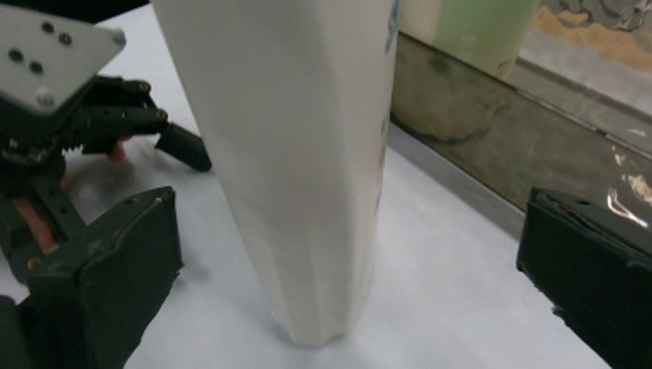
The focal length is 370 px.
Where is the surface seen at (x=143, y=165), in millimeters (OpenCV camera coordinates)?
(-137, -15, 270)

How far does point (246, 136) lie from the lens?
0.267 feet

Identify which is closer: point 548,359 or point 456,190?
point 548,359

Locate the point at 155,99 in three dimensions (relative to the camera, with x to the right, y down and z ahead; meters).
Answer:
(-0.152, -0.076, 0.320)

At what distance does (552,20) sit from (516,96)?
0.163 meters

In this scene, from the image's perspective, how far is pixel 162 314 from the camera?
0.201m

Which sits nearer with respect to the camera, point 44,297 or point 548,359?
point 44,297

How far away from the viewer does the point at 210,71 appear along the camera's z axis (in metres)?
0.070

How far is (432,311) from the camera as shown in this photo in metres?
0.197

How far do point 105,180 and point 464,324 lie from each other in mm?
256

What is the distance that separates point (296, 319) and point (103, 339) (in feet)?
0.352

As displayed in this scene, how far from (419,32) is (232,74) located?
17.9 cm

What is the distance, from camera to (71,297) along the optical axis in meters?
0.055

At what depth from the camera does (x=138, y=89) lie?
9.06 inches

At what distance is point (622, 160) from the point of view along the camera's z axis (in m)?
0.165

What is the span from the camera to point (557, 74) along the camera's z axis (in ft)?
1.026

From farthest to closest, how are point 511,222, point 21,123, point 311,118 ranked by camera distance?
point 511,222 → point 21,123 → point 311,118

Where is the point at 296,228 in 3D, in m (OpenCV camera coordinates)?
(-0.009, 0.013, 0.107)

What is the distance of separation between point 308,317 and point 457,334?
0.084 m

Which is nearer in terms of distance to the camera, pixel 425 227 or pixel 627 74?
pixel 425 227

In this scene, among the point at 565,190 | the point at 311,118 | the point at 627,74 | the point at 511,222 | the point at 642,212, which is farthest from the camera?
the point at 627,74

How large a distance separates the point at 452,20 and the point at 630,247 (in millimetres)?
171

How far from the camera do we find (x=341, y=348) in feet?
0.615
